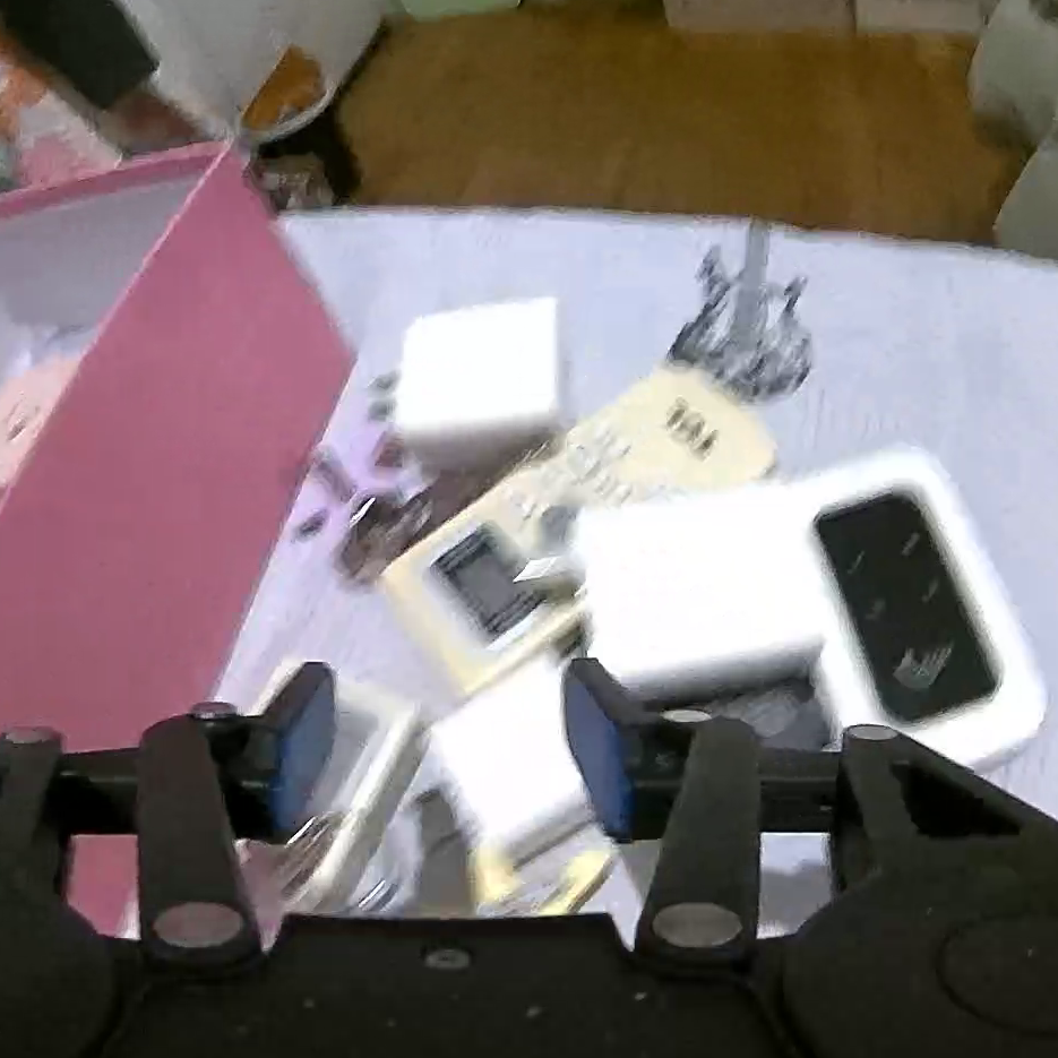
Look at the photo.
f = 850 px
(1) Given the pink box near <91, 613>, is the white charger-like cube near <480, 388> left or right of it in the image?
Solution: Right
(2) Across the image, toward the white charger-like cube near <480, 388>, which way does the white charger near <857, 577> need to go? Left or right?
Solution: Left
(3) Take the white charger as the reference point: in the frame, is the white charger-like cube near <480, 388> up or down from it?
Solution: Up
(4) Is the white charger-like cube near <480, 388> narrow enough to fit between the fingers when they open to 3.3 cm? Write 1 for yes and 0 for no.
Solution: 0
